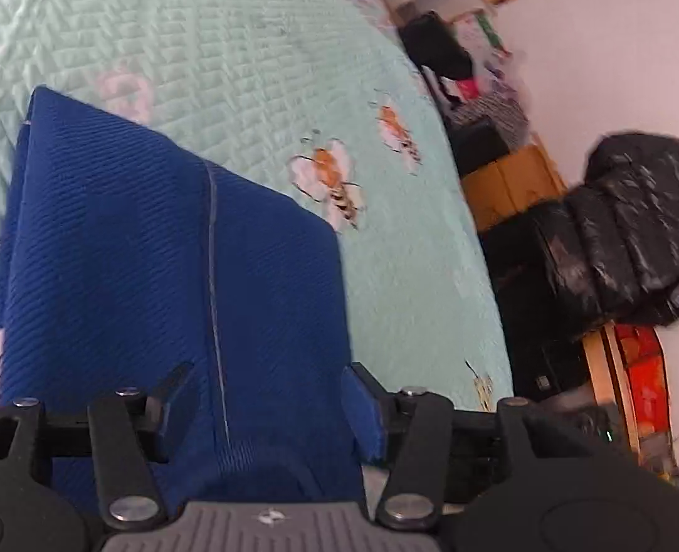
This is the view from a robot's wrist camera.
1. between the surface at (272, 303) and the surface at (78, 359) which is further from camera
The surface at (272, 303)
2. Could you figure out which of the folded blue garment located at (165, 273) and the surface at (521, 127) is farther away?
The surface at (521, 127)
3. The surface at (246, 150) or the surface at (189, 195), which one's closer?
The surface at (189, 195)
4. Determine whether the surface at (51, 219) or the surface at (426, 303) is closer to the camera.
The surface at (51, 219)
